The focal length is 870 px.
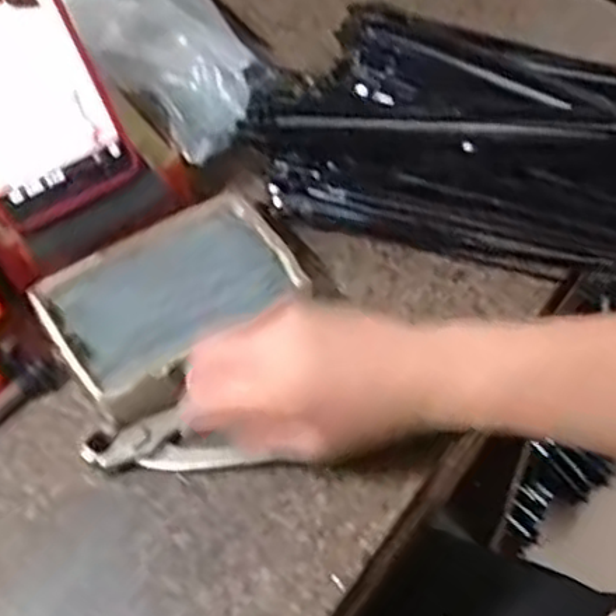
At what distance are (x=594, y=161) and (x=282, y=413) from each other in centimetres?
27.8

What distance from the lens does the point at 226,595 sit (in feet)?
1.38

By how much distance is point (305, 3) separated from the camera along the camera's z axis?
2.206ft

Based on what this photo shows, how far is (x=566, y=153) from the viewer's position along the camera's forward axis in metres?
0.53

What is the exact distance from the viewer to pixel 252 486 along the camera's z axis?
1.473 ft

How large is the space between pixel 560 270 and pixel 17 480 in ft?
1.07

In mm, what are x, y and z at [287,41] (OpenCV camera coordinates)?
(-13, -196, 655)

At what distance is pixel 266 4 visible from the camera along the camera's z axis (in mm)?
678

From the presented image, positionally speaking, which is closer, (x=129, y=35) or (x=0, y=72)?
(x=0, y=72)

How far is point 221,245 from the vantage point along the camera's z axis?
0.50 m

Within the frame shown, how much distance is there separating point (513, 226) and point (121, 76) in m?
0.25

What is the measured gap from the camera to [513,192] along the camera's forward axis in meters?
0.53

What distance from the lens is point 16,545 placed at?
0.44 m

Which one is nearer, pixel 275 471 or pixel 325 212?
pixel 275 471

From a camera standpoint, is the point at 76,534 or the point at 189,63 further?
the point at 189,63

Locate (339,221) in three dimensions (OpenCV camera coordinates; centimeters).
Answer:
(2.1, -5.3, 54.0)

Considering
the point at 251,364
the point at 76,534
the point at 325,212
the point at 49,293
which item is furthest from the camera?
the point at 325,212

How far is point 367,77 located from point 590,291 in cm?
20.4

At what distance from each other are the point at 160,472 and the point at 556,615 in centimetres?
30.5

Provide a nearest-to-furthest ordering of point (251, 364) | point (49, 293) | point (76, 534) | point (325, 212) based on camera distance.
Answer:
point (251, 364), point (76, 534), point (49, 293), point (325, 212)

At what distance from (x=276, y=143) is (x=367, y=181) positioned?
5.9cm

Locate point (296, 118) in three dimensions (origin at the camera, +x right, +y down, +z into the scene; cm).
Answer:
(-0.6, -11.3, 52.8)

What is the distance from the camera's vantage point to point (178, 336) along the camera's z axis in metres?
0.47
